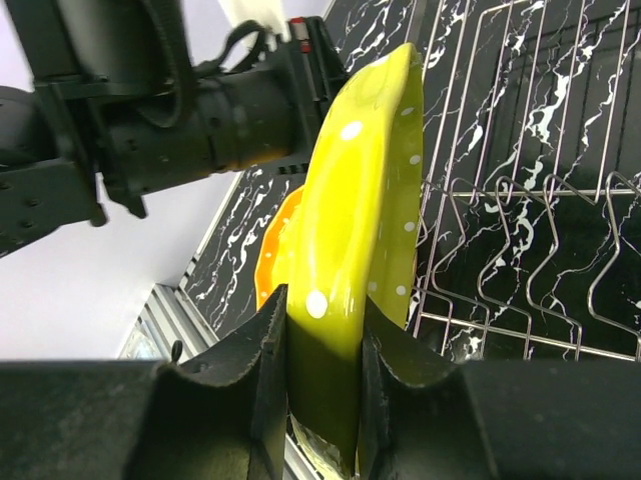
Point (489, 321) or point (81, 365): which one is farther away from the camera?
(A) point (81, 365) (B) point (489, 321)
B

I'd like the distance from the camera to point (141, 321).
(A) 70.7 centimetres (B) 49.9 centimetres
A

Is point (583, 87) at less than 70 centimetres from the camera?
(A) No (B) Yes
B

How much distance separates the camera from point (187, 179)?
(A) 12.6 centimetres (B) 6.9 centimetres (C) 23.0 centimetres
C

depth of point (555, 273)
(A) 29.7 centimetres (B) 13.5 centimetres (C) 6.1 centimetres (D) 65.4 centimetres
A

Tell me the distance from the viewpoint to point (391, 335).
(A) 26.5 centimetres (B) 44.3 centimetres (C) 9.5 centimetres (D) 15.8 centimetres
C

